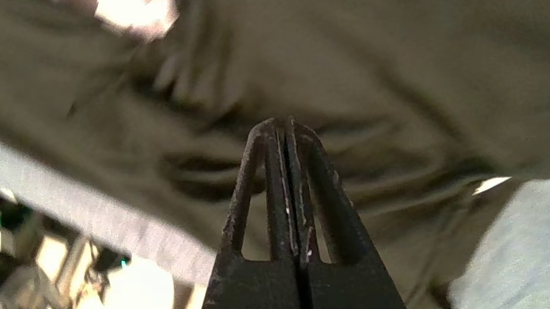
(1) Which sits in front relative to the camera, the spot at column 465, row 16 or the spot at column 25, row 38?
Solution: Closer: the spot at column 465, row 16
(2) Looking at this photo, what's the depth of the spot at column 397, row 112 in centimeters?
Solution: The spot at column 397, row 112 sits about 20.9 centimetres away.
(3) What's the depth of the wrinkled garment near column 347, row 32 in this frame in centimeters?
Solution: The camera is 19.5 centimetres from the wrinkled garment near column 347, row 32.
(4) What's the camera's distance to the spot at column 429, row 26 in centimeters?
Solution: About 18.8 centimetres.
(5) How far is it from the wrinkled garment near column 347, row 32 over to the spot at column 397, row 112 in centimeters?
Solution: About 4.7 centimetres.
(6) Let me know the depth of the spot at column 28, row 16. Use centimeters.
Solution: Roughly 21.2 centimetres.
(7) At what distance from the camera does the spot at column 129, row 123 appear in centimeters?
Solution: The camera is 23.2 centimetres from the spot at column 129, row 123.
